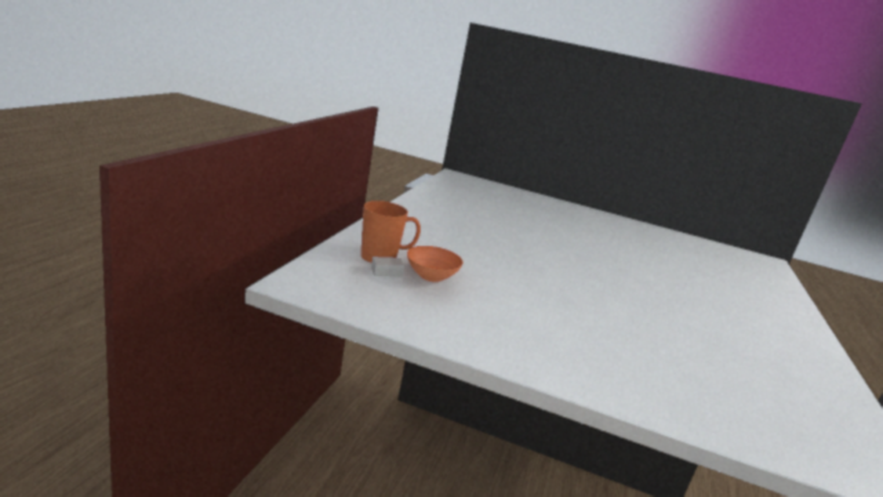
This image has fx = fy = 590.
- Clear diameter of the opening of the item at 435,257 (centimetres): 10.6
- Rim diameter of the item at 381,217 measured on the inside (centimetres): 8.2
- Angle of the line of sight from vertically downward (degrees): 68
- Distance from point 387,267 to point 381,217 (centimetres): 9.4
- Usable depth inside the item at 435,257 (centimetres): 3.3
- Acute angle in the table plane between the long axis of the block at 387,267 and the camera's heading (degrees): 68
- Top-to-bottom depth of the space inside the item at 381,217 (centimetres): 9.8
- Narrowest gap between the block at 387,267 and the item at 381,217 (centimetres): 1.4
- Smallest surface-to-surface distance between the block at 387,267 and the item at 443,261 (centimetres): 1.0
